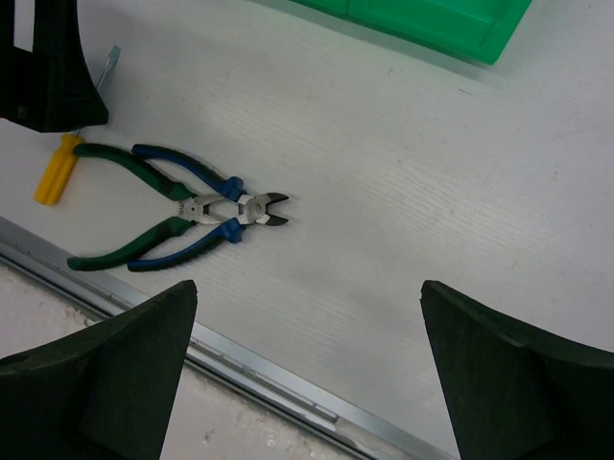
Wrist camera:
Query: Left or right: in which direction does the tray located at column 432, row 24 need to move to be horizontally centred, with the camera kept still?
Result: Left
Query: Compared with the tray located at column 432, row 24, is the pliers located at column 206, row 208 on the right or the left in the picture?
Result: Left
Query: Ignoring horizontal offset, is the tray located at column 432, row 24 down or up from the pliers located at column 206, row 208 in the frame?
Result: Up
